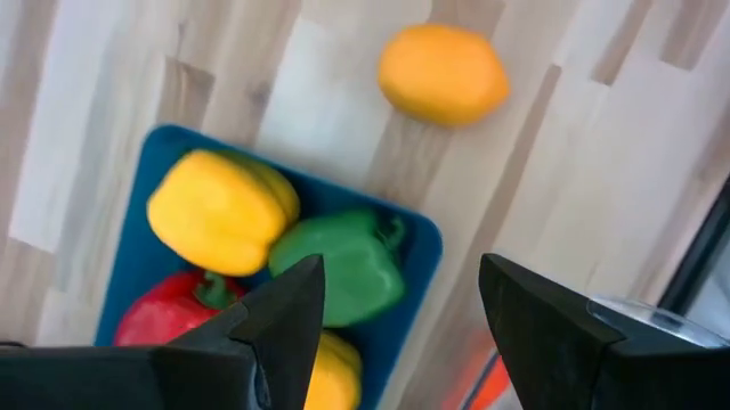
**Question:** If the green pepper at x=346, y=235 and the red pepper at x=191, y=295 were both pushed leftward across the camera's view, which of the green pepper at x=346, y=235 or the red pepper at x=191, y=295 would be in the lead?
**Answer:** The red pepper.

**Question:** Trimming one side off the image so that the red pepper at x=191, y=295 is cut out, which side goes, the right or left?
**Answer:** Left.

**Question:** To move the blue tray at x=148, y=262 toward the middle of the image, do I slide it left or right?
**Answer:** Right.

